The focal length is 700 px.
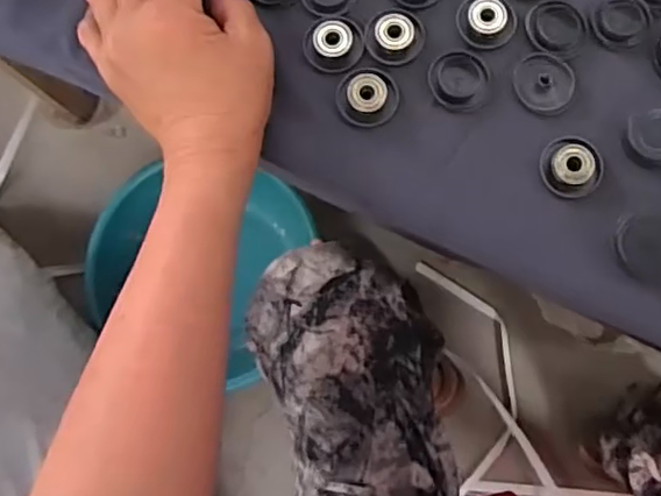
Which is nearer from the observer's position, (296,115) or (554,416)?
(296,115)

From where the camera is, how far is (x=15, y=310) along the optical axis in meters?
0.685

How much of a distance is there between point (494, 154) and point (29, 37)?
0.910ft

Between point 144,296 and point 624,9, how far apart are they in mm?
301

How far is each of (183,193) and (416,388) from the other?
0.629 ft

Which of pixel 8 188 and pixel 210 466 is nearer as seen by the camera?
pixel 210 466

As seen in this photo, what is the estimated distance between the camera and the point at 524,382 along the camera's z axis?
83.0 cm

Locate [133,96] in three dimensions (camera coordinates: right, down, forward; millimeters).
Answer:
(-100, -79, 366)

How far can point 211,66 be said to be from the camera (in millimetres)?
354

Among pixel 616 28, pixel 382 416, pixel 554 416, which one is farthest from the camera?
pixel 554 416

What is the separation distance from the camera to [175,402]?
0.311 metres

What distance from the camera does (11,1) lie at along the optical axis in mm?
410

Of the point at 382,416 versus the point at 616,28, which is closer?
the point at 616,28

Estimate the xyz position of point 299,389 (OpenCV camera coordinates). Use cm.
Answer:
(-1.7, 8.4, 43.8)

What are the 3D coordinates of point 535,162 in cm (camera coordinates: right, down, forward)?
(11.4, -4.8, 37.9)

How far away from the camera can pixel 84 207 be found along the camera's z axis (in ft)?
3.130

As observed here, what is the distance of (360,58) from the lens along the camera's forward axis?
0.392 metres

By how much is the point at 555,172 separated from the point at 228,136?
17.3 centimetres

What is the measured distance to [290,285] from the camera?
1.492 feet

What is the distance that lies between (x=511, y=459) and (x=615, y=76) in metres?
0.552

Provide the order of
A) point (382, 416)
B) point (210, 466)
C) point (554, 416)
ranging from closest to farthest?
1. point (210, 466)
2. point (382, 416)
3. point (554, 416)

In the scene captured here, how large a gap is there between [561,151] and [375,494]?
0.231 metres

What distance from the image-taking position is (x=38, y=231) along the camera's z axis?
922 mm
